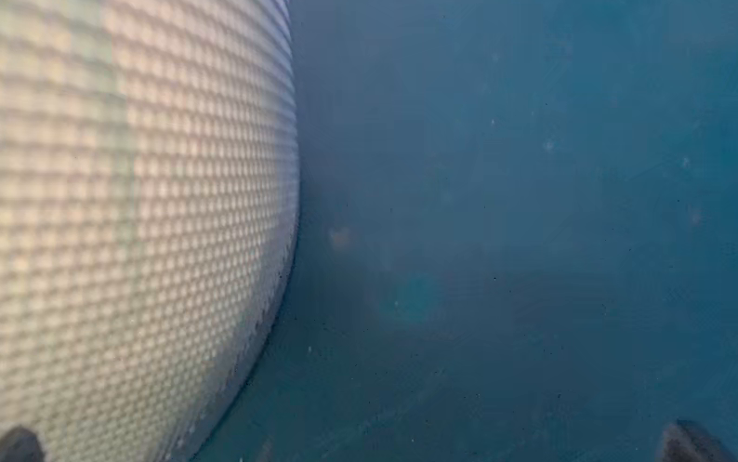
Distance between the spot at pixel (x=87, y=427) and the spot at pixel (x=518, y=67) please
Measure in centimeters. ~19.5 centimeters
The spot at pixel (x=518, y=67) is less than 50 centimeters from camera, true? Yes
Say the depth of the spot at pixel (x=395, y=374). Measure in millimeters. Somewhere near 198 millimeters.
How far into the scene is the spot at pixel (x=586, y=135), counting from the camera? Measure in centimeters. About 23.7 centimeters.
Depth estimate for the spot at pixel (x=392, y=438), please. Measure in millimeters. Looks like 191 millimeters.
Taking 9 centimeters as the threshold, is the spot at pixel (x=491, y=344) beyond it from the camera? Yes
